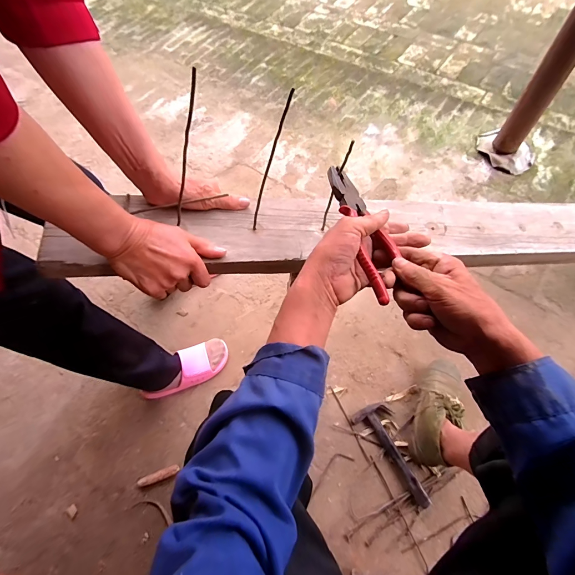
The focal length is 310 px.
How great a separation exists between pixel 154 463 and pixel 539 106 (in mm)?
1468

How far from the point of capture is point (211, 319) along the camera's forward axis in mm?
954

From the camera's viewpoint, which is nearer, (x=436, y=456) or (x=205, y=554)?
(x=205, y=554)

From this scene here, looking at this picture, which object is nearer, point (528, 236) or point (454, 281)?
point (454, 281)

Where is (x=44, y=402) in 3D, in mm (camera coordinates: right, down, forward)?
(-686, 327, 879)

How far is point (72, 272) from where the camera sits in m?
0.391

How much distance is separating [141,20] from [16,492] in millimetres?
2102

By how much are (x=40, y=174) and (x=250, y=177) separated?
955 mm

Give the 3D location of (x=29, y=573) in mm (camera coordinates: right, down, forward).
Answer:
(-584, 648, 692)

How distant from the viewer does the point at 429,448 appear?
0.647 meters

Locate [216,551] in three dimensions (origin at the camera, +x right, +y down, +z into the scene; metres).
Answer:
(-0.050, 0.188, 0.214)

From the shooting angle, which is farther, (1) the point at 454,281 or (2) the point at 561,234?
(2) the point at 561,234

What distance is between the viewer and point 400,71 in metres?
1.571

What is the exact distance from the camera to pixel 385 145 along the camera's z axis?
1.175m

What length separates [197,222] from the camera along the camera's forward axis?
454 millimetres

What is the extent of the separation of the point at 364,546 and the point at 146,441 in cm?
57.7

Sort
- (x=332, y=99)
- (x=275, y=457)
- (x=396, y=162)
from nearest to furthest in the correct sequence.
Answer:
(x=275, y=457)
(x=396, y=162)
(x=332, y=99)

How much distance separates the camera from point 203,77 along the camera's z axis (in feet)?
4.766

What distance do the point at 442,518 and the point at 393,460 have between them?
14.4 centimetres

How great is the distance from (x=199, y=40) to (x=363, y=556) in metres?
2.079

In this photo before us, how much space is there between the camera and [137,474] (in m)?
0.776

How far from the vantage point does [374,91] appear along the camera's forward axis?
51.11 inches

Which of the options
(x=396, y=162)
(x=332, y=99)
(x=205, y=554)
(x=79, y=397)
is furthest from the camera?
(x=332, y=99)
